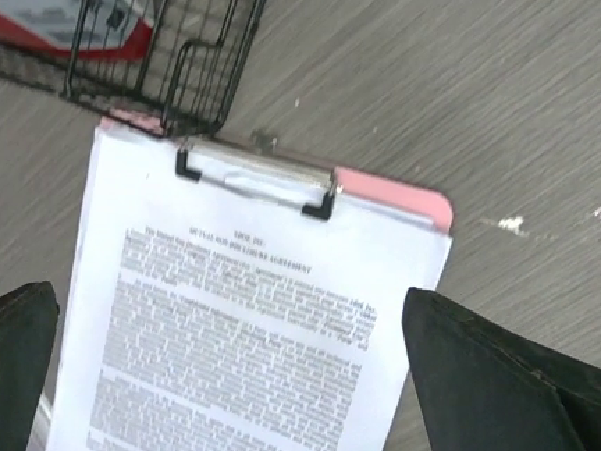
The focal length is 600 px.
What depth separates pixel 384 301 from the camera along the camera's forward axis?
1.077ft

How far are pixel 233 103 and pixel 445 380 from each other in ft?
0.832

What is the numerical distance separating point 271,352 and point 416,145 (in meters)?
0.143

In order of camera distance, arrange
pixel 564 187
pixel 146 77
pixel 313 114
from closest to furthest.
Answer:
pixel 564 187
pixel 313 114
pixel 146 77

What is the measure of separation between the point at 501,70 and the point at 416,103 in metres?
0.042

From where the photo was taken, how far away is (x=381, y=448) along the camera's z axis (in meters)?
0.340

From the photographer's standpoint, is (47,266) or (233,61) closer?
(233,61)

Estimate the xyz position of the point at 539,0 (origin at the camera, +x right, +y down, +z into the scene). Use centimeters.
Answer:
(11.2, -10.6, 29.3)

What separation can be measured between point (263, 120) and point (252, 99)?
0.54 inches

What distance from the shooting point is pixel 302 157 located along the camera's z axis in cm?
33.6

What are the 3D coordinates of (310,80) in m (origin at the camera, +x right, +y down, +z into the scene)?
(0.005, -0.079, 0.329)

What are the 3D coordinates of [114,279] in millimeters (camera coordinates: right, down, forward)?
(-120, 34, 377)

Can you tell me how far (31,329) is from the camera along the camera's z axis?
125 mm

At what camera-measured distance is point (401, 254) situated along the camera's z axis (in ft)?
1.056

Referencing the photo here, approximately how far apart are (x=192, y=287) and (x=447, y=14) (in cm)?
20.7

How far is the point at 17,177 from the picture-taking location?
15.56 inches

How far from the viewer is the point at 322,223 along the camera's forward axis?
1.089 ft

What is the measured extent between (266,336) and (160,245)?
3.35 inches

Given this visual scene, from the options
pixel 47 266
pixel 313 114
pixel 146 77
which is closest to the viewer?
pixel 313 114

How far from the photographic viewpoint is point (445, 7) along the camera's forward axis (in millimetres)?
305

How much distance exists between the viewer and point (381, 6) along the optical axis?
12.34 inches

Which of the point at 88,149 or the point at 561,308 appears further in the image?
the point at 88,149

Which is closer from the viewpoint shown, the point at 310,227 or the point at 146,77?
the point at 310,227
